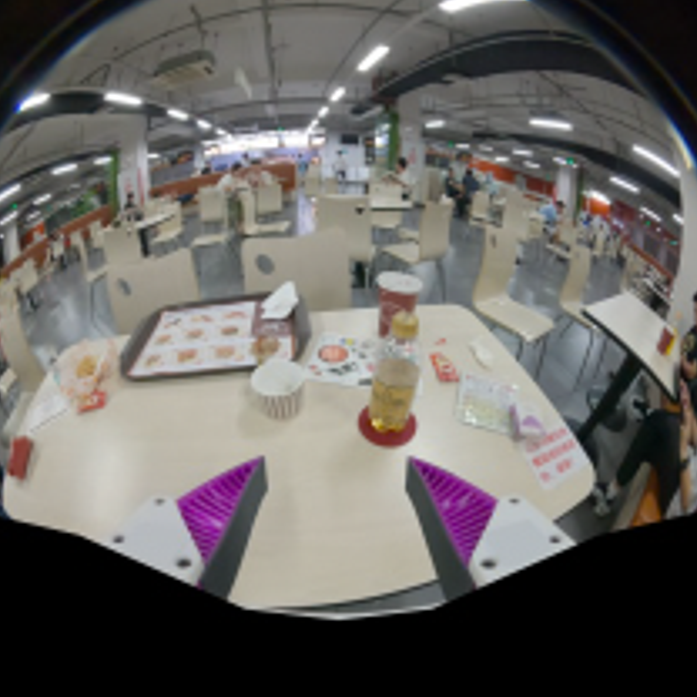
[request] Depth of the spot at <504, 410> from the viewer (centimeters)? Answer in JSON.
[reply] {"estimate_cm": 45.0}
[request] From the camera, how far is the spot at <477, 189> (centimeters)? Answer in JSON.
[reply] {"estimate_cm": 508.1}
[request] Checking: how far is the spot at <410, 279> from my camera right now (centimeters)? Answer in JSON.
[reply] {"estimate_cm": 56.7}
[request] Camera-to-spot at <102, 316> range (centimeters)? Answer in JSON.
[reply] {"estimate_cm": 228.6}
[request] Between the spot at <192, 323> and the spot at <410, 279>, what's the distance (centimeters)? Answer in JSON.
[reply] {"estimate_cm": 50.9}
[request] Could you check if the spot at <192, 323> is closer to the camera than 100 centimeters? Answer in JSON.
[reply] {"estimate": true}
[request] What's the distance to the spot at <571, 417> from the camera position (centimeters)? Answer in JSON.
[reply] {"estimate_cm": 138.7}
[request] how far away is the spot at <162, 541> from the camera in this shot
Measure in centimeters. Answer in JSON.
[reply] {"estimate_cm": 6.0}
